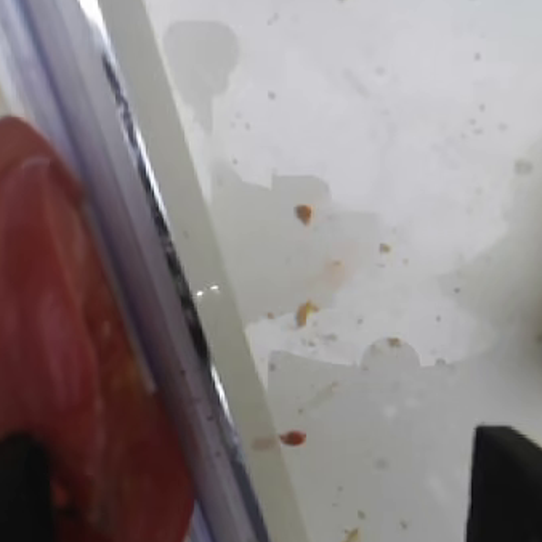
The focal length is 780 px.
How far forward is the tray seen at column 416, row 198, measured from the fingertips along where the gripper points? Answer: 2.7in ahead.
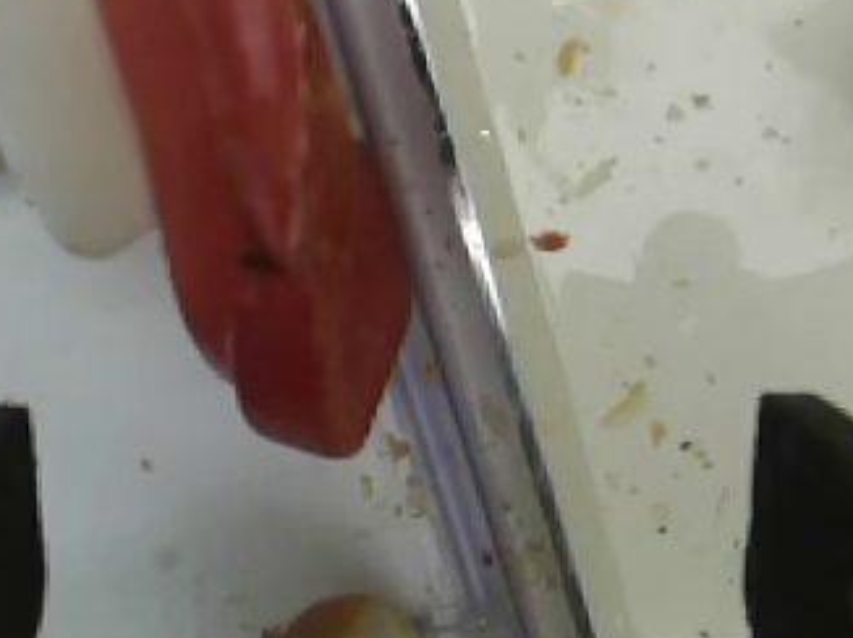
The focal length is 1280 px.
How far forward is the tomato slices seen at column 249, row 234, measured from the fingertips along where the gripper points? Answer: 1.4in ahead.
